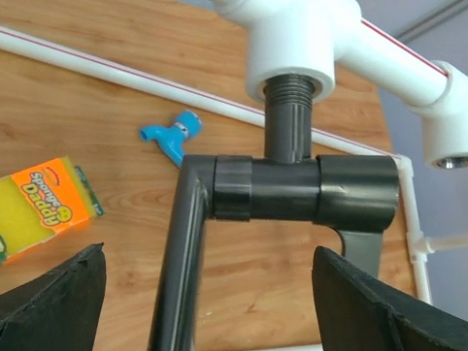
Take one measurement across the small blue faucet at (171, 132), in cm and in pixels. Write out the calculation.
Actual size ~ 6.9 cm
Opposite edges: (160, 148), (189, 110)
Size in pixels = sqrt((189 - 160)**2 + (148 - 110)**2) = 48 px
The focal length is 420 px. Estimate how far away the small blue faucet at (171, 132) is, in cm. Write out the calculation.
Distance from the camera = focal length * actual size / size in pixels = 420 * 6.9 / 48 = 60.4 cm
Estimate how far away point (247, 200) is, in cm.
16.0
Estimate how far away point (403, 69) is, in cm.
21.6
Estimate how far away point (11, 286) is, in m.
0.441
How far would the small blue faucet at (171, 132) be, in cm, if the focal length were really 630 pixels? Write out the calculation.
Distance from the camera = focal length * actual size / size in pixels = 630 * 6.9 / 48 = 90.6 cm
